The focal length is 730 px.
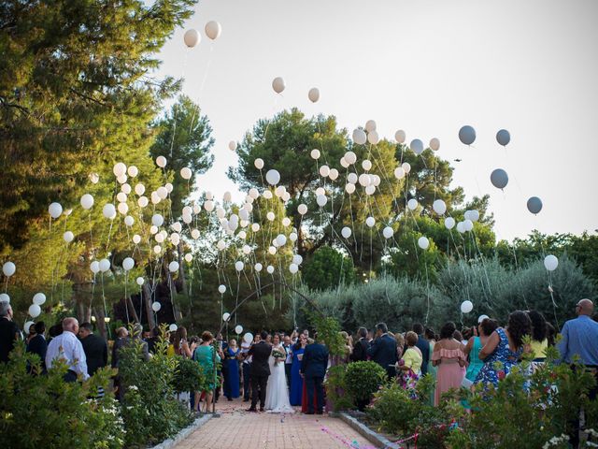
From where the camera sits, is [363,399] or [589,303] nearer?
[589,303]

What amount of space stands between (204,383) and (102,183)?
38.2ft

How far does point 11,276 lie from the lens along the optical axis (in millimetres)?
17812

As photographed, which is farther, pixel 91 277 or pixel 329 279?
pixel 329 279

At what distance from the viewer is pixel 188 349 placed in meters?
16.6

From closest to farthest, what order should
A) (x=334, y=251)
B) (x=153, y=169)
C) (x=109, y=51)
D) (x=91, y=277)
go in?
(x=109, y=51) < (x=91, y=277) < (x=153, y=169) < (x=334, y=251)

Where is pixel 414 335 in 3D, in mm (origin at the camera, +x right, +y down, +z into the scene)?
(1979, 1899, 12469)

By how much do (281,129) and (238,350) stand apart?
24803 millimetres

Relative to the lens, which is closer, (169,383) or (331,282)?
(169,383)

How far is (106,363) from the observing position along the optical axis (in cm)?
996

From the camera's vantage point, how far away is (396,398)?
32.8 ft

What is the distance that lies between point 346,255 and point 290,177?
6.75 metres

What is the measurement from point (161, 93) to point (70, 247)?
26.4 feet

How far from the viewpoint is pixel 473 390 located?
653 cm

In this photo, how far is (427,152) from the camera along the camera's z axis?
47938 mm

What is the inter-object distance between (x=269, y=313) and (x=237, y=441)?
2437cm

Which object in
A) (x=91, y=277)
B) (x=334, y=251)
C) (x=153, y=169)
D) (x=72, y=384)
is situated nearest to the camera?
(x=72, y=384)

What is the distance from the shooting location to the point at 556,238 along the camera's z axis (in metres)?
34.9

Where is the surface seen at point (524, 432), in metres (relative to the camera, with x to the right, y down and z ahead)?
(1.62, 1.49, 5.22)

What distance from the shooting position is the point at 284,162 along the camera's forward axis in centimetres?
4344

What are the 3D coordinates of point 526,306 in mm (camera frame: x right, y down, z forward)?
(6986, 2510, 22328)

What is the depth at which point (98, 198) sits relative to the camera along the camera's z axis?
22.3m

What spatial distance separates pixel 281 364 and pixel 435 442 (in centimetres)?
1062
